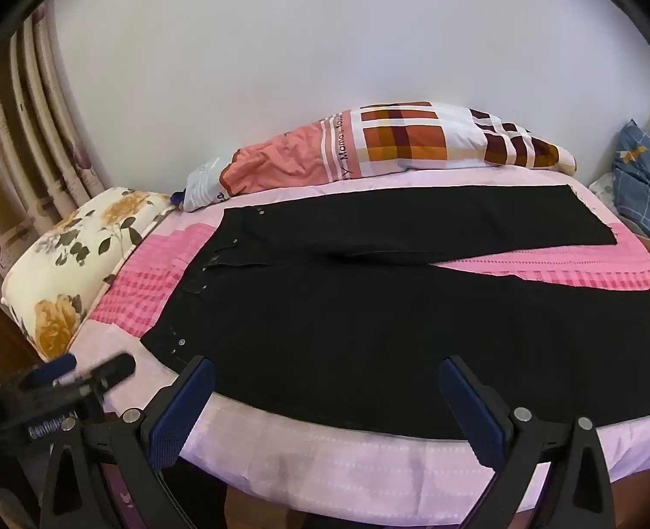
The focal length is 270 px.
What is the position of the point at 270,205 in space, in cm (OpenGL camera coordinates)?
(-11.1, 12.1, -52.9)

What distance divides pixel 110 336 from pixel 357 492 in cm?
48.5

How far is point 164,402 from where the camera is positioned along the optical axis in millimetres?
68

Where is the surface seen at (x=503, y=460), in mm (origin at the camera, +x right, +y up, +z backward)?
(51, -54, -46)

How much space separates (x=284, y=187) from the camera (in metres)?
0.593

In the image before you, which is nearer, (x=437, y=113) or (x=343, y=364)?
(x=343, y=364)

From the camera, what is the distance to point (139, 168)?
79.1 centimetres

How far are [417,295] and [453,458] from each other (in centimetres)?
17.9

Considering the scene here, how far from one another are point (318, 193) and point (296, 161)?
0.114 meters

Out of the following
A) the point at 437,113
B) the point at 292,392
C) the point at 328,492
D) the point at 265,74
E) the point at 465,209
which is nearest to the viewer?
the point at 328,492

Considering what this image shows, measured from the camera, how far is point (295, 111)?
2.019ft

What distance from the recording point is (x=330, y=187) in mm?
540

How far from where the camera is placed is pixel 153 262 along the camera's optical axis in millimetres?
514

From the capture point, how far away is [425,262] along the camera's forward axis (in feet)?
1.055

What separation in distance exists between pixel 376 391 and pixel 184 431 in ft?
0.609

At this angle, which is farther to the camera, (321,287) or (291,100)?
(291,100)

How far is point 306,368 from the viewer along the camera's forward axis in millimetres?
253

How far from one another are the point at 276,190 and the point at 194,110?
1.349 ft

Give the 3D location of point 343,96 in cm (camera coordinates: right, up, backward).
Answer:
(4.6, 42.0, -56.9)

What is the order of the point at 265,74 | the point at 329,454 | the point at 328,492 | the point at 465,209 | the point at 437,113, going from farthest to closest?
the point at 265,74, the point at 437,113, the point at 465,209, the point at 329,454, the point at 328,492

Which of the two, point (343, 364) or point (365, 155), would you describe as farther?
point (365, 155)

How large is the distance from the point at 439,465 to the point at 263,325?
0.787 feet

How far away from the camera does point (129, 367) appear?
13.2cm
